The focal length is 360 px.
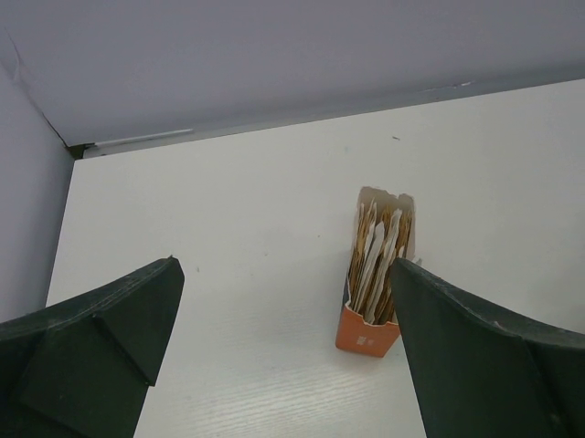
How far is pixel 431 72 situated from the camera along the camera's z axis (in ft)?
2.03

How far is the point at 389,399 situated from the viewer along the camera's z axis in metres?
0.38

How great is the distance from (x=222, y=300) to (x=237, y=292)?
0.02 meters

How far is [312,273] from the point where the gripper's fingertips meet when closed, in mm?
314

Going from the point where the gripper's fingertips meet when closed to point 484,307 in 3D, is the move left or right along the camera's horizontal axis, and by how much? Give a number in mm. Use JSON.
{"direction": "right", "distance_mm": 52}

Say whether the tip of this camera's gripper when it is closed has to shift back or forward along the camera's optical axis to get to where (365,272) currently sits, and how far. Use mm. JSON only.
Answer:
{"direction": "forward", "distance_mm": 192}

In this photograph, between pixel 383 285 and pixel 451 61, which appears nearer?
pixel 383 285

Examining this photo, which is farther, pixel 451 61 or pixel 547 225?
pixel 451 61

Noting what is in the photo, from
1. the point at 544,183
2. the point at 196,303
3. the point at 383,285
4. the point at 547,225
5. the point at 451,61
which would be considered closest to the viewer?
the point at 383,285

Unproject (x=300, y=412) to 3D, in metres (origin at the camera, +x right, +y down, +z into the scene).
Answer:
(0.004, 0.199, 0.371)

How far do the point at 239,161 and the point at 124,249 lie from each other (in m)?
0.21

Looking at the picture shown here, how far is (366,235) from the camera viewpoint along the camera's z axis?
35.4 cm

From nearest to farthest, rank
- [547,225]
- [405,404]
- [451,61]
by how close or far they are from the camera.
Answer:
[405,404], [547,225], [451,61]

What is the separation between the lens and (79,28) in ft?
1.51

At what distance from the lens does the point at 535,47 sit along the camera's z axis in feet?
2.01

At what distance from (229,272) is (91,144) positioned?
0.37 meters

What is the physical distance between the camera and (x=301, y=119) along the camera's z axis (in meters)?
0.62

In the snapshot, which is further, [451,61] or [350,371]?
[451,61]

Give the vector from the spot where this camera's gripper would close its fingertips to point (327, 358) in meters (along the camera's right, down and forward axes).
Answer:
(0.040, 0.136, 0.251)

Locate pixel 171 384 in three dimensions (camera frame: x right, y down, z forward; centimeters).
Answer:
(-13.8, 17.9, 39.1)

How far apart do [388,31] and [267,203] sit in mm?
321

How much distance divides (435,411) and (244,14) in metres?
0.52

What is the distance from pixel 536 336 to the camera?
0.226 ft

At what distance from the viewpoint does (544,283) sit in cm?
44.0

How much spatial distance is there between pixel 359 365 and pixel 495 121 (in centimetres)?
47.3

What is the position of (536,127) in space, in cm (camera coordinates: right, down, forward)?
(40.1, -15.9, 59.2)

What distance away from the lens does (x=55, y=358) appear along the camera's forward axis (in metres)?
0.07
